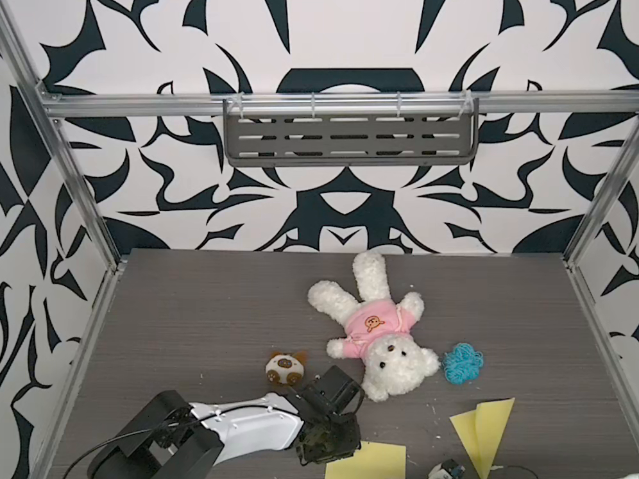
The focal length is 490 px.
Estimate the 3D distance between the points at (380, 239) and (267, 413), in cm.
72.2
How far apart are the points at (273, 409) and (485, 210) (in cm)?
80.2
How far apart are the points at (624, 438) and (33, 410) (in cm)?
113.2
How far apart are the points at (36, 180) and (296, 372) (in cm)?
64.0
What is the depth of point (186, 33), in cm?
85.0
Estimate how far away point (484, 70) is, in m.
0.914
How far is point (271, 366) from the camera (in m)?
0.988
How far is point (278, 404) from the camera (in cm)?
64.1
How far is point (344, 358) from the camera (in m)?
1.017
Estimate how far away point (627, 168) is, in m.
1.043
